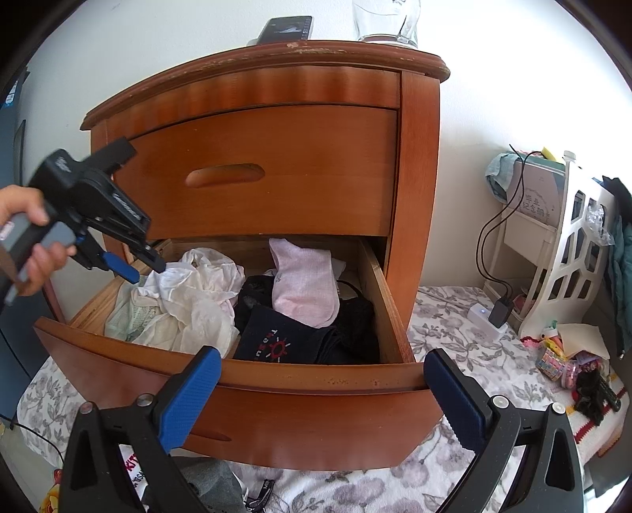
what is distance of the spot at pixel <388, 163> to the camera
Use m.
0.235
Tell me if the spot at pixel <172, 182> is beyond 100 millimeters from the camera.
yes
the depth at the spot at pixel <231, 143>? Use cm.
22.5
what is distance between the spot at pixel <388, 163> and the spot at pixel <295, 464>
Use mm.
310
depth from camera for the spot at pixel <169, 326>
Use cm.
23.8
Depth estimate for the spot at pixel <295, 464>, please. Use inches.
6.5
